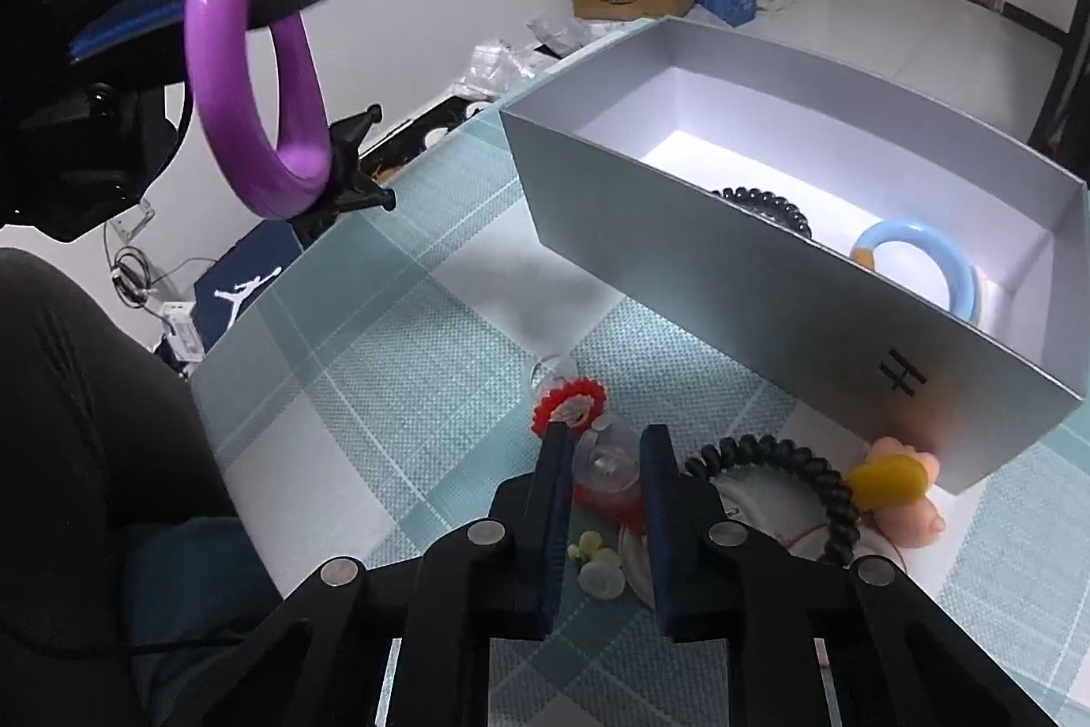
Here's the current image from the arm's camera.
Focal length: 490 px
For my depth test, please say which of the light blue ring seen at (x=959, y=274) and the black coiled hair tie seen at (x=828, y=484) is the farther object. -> the light blue ring
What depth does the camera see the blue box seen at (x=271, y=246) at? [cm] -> about 72.3cm
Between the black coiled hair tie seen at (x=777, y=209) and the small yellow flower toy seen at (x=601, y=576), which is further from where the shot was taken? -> the black coiled hair tie
